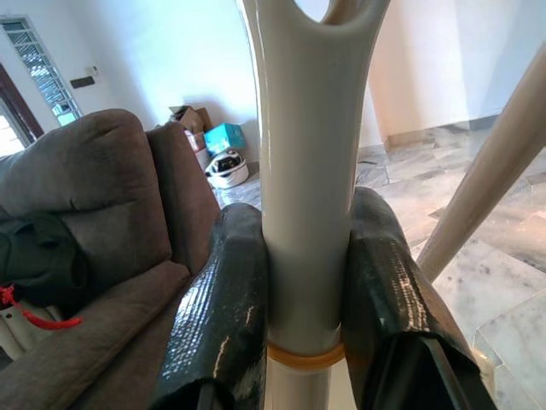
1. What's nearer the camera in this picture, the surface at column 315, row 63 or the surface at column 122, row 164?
The closer one is the surface at column 315, row 63.
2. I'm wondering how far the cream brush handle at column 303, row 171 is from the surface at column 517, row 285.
My estimate is 123.4cm.
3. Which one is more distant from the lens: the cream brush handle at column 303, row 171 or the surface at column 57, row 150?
The surface at column 57, row 150 is more distant.
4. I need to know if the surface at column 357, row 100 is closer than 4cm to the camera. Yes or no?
no
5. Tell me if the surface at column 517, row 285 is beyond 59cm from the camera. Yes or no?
yes
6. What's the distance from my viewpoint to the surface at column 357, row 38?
The depth is 6.2cm.
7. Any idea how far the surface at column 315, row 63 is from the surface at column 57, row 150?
Roughly 90.9cm in a straight line.
